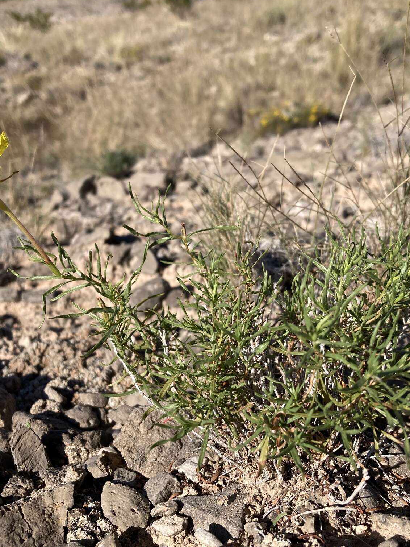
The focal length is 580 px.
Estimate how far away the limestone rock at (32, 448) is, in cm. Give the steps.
Edge pixels: (18, 424), (35, 472)
True size ≈ 3.0 cm
Size in the image = sqrt((35 - 18)^2 + (472 - 424)^2) = 51 px
Depth = focal length * true size / size in the image = 580 * 3.0 / 51 = 34.1 cm
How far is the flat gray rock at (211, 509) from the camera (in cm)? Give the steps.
Edge pixels: (179, 512), (244, 512)
True size ≈ 3.3 cm
Size in the image = 244 - 179 = 65 px
Depth = focal length * true size / size in the image = 580 * 3.3 / 65 = 29.4 cm
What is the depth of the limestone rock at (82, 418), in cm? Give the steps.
Edge pixels: (65, 415), (98, 415)
True size ≈ 2.1 cm
Size in the image = 98 - 65 = 33 px
Depth = focal length * true size / size in the image = 580 * 2.1 / 33 = 36.9 cm
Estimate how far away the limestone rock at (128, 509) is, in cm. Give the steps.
Edge pixels: (101, 505), (150, 505)
True size ≈ 2.5 cm
Size in the image = 150 - 101 = 49 px
Depth = focal length * true size / size in the image = 580 * 2.5 / 49 = 29.6 cm
